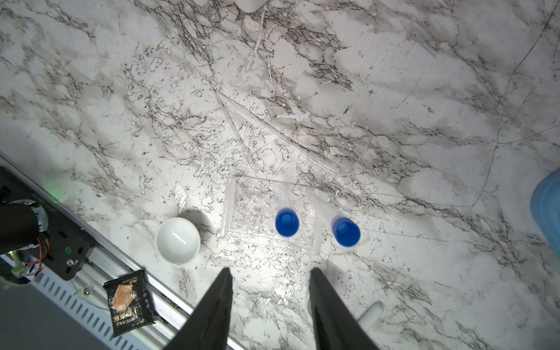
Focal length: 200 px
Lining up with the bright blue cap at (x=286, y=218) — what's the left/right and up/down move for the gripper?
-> right 0.011m / up 0.004m
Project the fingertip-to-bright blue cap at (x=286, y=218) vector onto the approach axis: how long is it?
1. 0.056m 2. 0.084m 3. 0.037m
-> 3
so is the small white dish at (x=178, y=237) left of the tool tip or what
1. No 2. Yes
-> 2
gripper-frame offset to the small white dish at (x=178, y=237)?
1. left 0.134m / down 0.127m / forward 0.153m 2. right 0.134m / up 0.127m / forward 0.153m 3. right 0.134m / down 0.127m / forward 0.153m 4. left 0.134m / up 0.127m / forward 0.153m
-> 1
